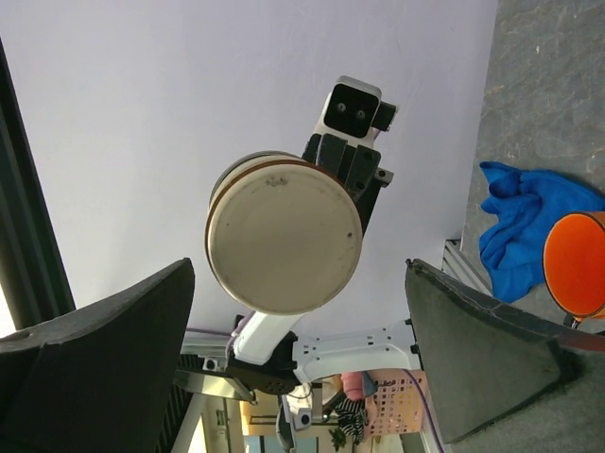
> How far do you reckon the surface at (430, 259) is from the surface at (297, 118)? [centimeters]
44.8 centimetres
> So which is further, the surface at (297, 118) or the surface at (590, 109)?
The surface at (297, 118)
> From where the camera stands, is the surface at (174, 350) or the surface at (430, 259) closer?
The surface at (174, 350)
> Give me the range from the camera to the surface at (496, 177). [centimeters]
56.8 centimetres
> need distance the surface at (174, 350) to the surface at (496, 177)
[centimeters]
57.4 centimetres
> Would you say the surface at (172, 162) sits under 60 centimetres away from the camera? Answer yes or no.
No
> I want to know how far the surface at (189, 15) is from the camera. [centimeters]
68.7 centimetres
